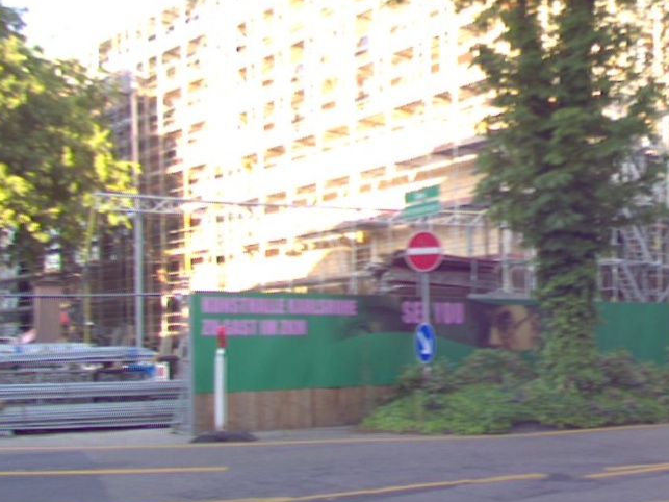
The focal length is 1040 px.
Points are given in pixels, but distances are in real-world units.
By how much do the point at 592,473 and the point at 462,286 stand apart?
10.0 m

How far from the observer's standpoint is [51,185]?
48492mm

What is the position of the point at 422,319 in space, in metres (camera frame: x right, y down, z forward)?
(1.53, 1.12, 17.69)

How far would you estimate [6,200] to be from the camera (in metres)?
44.9

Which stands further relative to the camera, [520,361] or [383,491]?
[520,361]

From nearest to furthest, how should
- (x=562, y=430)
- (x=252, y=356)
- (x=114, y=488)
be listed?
1. (x=114, y=488)
2. (x=562, y=430)
3. (x=252, y=356)

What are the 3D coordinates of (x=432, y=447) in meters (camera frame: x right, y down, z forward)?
(1.24, 2.40, 12.92)

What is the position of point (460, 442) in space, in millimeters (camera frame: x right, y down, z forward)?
(1672, 2452, 13512)

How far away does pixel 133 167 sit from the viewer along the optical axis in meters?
55.9

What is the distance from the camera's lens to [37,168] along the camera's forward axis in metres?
47.0

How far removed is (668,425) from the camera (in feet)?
50.7

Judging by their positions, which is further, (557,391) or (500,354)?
(500,354)

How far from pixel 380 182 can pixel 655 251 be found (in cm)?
1153

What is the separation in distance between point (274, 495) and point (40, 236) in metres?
43.6

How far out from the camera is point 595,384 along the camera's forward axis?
50.0 ft

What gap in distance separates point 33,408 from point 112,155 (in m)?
38.1

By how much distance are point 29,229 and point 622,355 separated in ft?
109

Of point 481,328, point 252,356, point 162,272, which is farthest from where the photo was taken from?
point 162,272

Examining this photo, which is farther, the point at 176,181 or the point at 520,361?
the point at 176,181

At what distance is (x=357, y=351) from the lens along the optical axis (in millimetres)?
16813

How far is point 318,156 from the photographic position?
4785 centimetres

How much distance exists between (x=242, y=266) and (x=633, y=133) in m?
37.5

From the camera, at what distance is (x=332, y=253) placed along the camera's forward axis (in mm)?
46329
